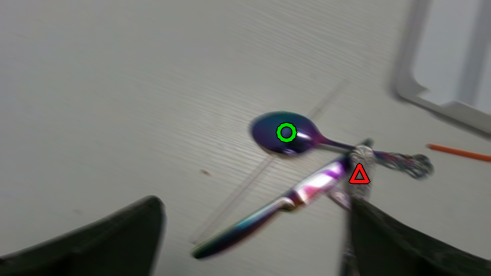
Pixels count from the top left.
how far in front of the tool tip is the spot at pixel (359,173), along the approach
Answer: 0.137 m
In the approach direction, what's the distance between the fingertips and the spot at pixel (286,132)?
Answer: 0.156 m
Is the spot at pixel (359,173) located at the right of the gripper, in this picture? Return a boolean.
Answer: true
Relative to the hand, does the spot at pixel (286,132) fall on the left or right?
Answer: right
